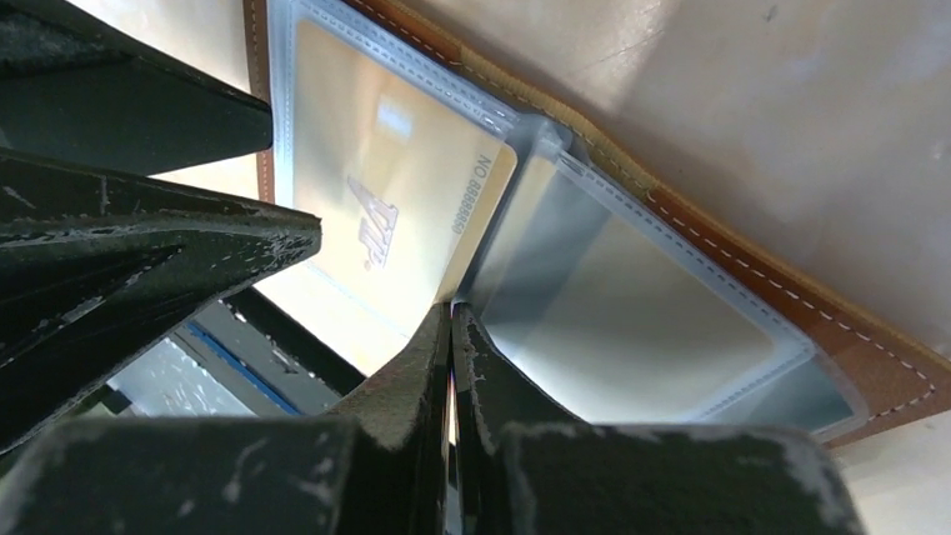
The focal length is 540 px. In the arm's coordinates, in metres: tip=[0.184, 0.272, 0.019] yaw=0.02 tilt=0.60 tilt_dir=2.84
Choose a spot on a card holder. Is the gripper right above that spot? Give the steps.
Card holder: at (870, 381)
Where the gripper would land: (453, 313)
Error right in the picture: about 0.088 m
Error up in the picture: about 0.030 m (measured parallel to the ground, though from here the point appears below the landing spot)
Picture right, in the arm's axes = (cos(yaw), sin(yaw)) = (cos(0.02), sin(0.02)) = (1.000, 0.020)
Picture up, in the arm's axes = (-sin(yaw), cos(yaw)) = (-0.020, 1.000)
Move = error right * picture right + error up * picture up = 0.088 * (1.000, 0.020) + 0.030 * (-0.020, 1.000) = (0.087, 0.032) m
Goal = tip + move = (0.184, 0.272) + (0.087, 0.032) = (0.271, 0.304) m
Length of the move = sqrt(0.087^2 + 0.032^2) = 0.093 m
Lined up (within 0.02 m)? 0.093 >= 0.02, so no
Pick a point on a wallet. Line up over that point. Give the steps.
Wallet: at (487, 204)
Where the gripper would land: (453, 313)
Error right in the picture: about 0.011 m
Error up in the picture: about 0.043 m
Picture right, in the arm's axes = (cos(yaw), sin(yaw)) = (cos(0.02), sin(0.02)) = (1.000, 0.020)
Picture up, in the arm's axes = (-sin(yaw), cos(yaw)) = (-0.020, 1.000)
Move = error right * picture right + error up * picture up = 0.011 * (1.000, 0.020) + 0.043 * (-0.020, 1.000) = (0.010, 0.043) m
Goal = tip + move = (0.184, 0.272) + (0.010, 0.043) = (0.194, 0.315) m
Length of the move = sqrt(0.010^2 + 0.043^2) = 0.044 m
Lined up to begin with (within 0.02 m)? 0.044 >= 0.02, so no
